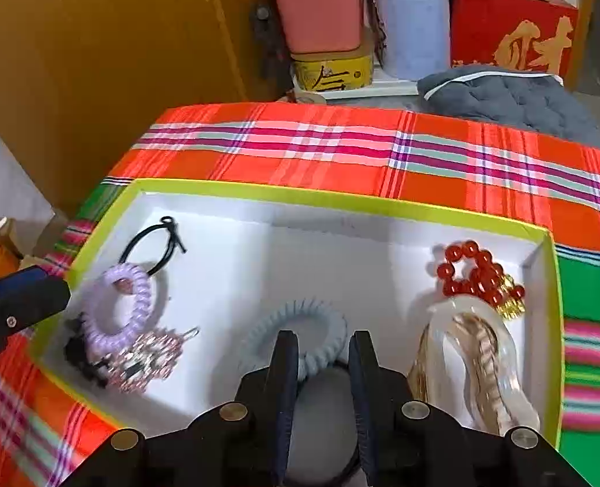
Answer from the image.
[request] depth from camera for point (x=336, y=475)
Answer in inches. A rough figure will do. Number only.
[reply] 5
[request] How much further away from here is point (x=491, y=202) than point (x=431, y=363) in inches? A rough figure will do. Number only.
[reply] 3
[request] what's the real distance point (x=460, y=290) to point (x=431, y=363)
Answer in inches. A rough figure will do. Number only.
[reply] 2
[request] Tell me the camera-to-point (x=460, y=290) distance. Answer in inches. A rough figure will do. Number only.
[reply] 7
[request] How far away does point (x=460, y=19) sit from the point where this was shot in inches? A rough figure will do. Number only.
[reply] 29
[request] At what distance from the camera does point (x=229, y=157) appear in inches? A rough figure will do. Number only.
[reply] 12
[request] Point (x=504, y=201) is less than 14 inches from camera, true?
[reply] Yes.
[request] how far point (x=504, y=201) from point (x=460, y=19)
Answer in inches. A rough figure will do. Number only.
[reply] 32
